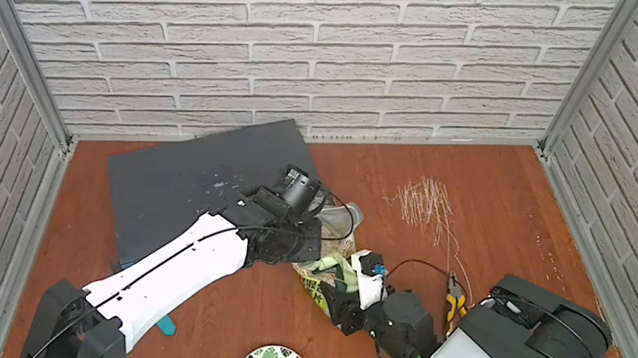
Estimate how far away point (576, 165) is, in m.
1.17
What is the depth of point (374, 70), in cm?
111.8
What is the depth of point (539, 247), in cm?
104.8
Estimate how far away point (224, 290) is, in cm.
98.1
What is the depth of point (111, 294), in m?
0.48
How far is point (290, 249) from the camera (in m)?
0.72
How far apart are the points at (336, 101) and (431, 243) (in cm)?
38.8
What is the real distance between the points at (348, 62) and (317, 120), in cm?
17.9
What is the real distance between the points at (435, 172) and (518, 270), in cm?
28.3
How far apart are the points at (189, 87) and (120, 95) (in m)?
0.17
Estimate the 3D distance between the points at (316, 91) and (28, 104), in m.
0.64
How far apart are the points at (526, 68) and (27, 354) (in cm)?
108.1
